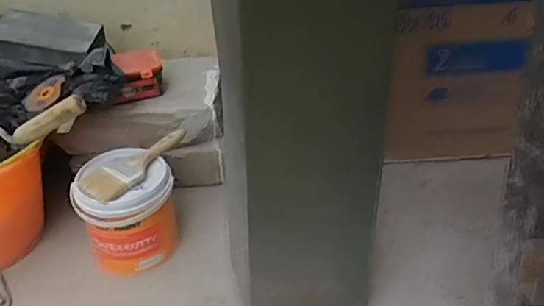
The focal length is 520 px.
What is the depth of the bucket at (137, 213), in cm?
89.6
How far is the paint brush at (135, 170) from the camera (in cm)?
87.1
